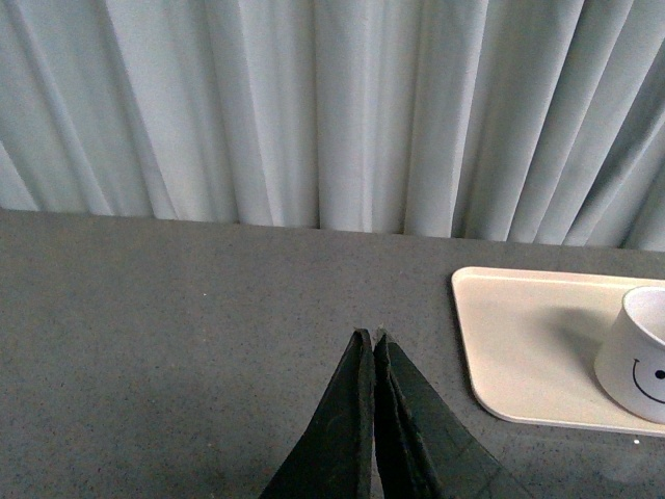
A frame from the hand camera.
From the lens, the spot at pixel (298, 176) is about 63.4 centimeters away.
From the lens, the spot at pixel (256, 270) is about 57.2 centimeters away.
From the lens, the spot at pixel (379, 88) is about 54.2 centimeters away.
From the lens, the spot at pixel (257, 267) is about 57.8 centimeters away.
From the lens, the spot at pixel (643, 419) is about 36.8 centimeters away.
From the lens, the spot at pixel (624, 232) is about 64.4 centimeters away.
